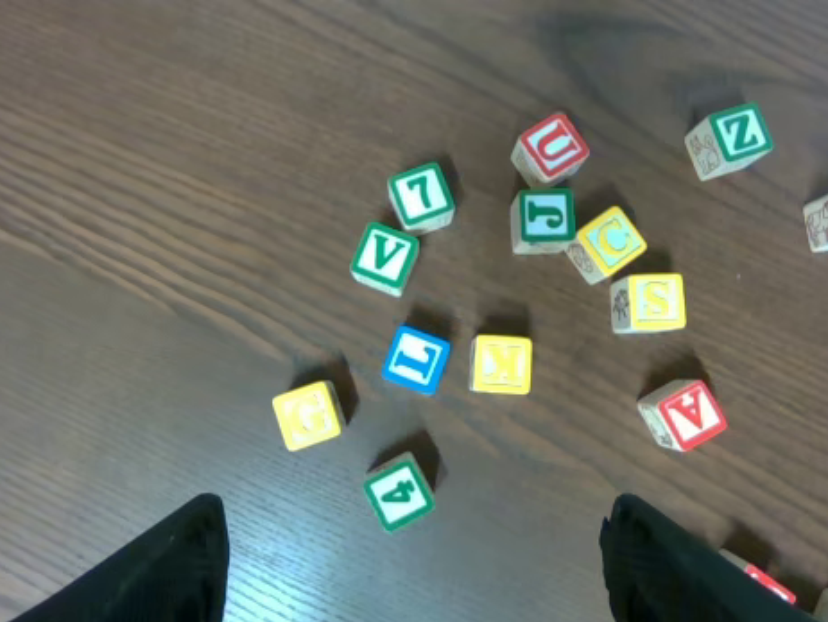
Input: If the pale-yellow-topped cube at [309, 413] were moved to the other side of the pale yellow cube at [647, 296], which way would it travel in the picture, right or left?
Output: right
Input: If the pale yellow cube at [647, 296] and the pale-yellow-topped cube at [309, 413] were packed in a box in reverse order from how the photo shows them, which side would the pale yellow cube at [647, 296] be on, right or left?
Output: left
